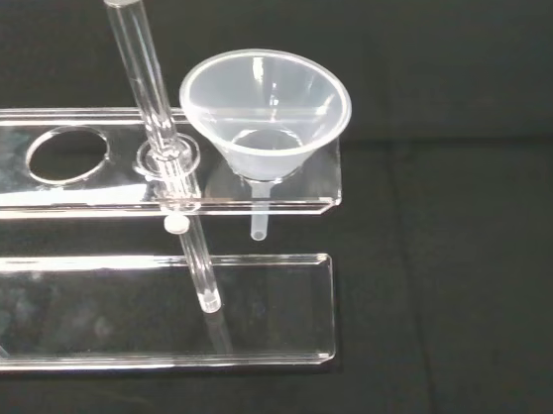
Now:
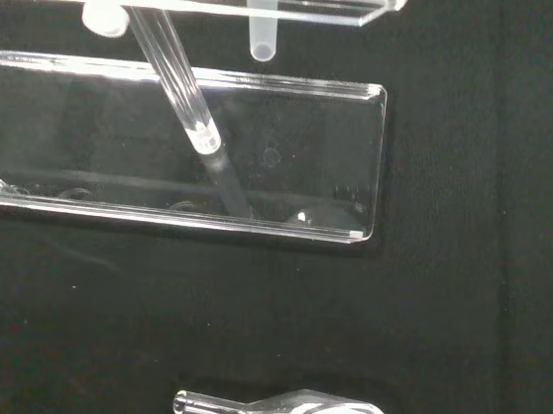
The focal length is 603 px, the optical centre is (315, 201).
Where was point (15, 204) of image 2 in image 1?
[74, 368]
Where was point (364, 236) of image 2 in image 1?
[329, 356]
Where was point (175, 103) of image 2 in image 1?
[195, 277]
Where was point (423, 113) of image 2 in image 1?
[357, 269]
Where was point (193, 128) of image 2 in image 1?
[204, 294]
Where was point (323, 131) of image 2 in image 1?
[291, 288]
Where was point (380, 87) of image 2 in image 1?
[326, 255]
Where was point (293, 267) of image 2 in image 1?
[282, 386]
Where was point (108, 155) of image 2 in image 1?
[139, 323]
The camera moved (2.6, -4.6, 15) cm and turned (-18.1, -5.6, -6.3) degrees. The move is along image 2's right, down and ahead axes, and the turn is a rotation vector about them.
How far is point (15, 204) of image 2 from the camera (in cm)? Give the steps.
In image 1: (74, 368)
Lens distortion: small
With the camera's turn undone = (74, 368) rotated by (18.1, 5.6, 6.3) degrees = (141, 149)
Parallax in x = 141 - 15 = 126 px
Pixels from centre = 141 - 315 = -174 px
Depth = (focal length * move right - pixels from centre * move ahead) / parallax = (603 * 2.6 - (-174) * 15) / 126 = (1567.8 - (-2610)) / 126 = 4177.8 / 126 = 33.2 cm
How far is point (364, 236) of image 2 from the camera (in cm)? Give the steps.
In image 1: (329, 356)
Lens distortion: small
With the camera's turn undone = (329, 356) rotated by (18.1, 5.6, 6.3) degrees = (381, 167)
Parallax in y = 167 - 236 = -69 px
Pixels from centre = 167 - 201 = -34 px
Depth = (focal length * move down - pixels from centre * move ahead) / parallax = (603 * (-4.6) - (-34) * 15) / (-69) = (-2773.8 - (-510)) / (-69) = -2263.8 / (-69) = 32.8 cm
